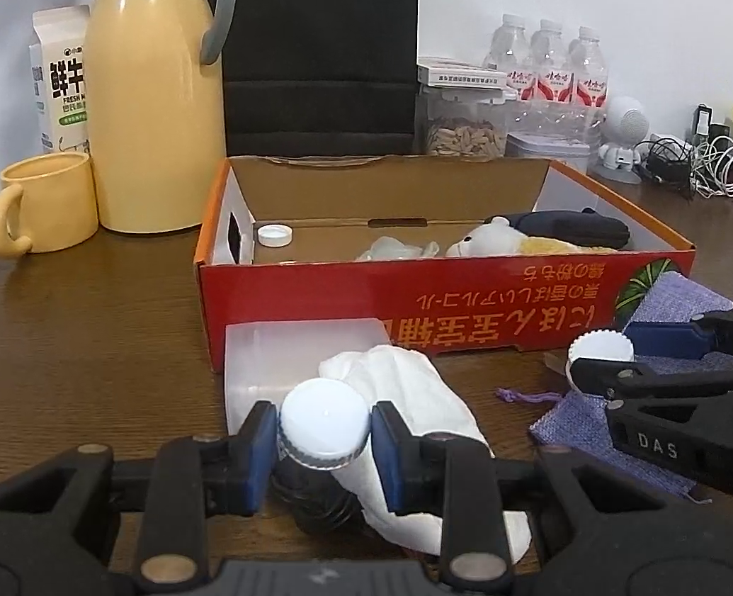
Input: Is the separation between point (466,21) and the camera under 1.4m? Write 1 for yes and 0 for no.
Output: 1
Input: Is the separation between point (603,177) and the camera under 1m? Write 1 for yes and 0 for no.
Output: 1
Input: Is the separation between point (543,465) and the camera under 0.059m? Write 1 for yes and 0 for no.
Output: 0
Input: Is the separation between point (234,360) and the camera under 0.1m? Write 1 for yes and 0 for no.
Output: 0
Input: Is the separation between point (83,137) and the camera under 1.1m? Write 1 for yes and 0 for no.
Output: 1
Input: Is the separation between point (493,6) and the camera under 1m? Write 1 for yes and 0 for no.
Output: 1
